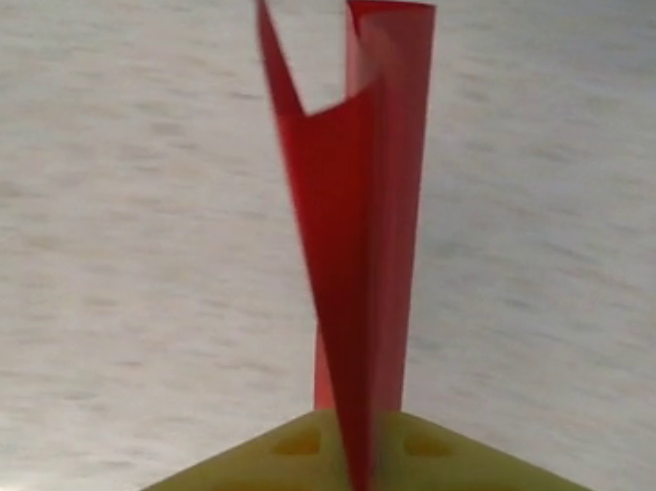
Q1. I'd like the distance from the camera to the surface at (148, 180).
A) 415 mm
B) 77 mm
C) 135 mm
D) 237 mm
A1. D

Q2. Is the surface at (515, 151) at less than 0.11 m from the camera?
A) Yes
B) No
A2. B

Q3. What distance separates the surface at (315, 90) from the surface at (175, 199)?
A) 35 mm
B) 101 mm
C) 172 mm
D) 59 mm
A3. D

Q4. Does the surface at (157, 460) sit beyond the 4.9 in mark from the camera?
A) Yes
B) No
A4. A

